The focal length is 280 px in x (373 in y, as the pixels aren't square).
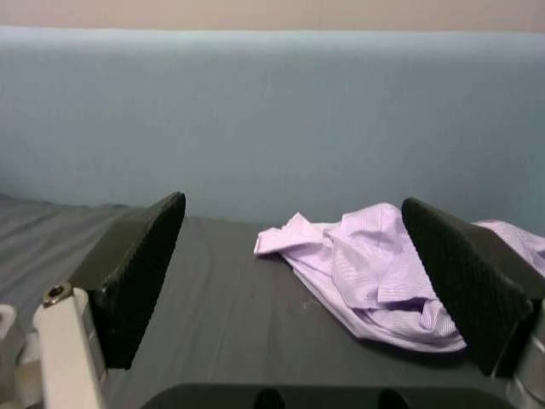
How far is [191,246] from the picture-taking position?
0.631 meters

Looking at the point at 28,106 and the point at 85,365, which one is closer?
the point at 85,365

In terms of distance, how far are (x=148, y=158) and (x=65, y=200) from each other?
0.318m

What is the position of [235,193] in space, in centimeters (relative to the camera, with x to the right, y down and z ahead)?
(-9.4, -2.3, 78.4)

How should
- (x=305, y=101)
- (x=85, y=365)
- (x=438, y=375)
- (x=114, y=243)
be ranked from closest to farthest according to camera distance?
(x=85, y=365)
(x=114, y=243)
(x=438, y=375)
(x=305, y=101)

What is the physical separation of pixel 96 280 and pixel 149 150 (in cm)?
77.2

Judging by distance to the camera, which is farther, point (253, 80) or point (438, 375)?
point (253, 80)

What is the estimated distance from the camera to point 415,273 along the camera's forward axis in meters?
0.430

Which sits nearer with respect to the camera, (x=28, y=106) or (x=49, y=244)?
(x=49, y=244)

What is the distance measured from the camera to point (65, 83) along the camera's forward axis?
76.1 centimetres

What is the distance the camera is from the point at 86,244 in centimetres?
61.6

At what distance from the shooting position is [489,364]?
83mm

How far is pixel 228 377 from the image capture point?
38.6cm

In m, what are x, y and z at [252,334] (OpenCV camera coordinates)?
(-0.026, 0.154, 0.441)

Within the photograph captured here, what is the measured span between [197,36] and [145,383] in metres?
0.601

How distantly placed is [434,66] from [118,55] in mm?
781

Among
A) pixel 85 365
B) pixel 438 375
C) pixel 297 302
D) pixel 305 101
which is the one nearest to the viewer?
pixel 85 365

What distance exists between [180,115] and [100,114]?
234 mm

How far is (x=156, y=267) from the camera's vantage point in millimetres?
100

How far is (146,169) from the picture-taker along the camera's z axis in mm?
801

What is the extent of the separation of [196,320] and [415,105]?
0.608m

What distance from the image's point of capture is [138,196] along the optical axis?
0.828 metres

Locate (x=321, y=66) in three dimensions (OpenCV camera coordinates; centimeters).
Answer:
(12.7, -24.9, 67.1)
